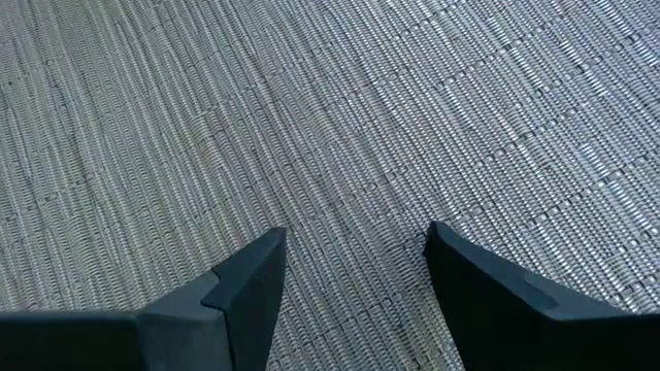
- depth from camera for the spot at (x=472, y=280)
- about 7.9 centimeters
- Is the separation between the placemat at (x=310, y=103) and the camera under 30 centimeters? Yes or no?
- yes
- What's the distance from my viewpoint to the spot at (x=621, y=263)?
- about 10.6 centimeters
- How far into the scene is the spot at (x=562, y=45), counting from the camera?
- about 12.2 centimeters
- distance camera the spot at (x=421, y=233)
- about 11.5 centimeters
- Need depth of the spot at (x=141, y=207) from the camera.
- about 12.6 centimeters
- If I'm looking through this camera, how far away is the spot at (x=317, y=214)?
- about 12.1 centimeters
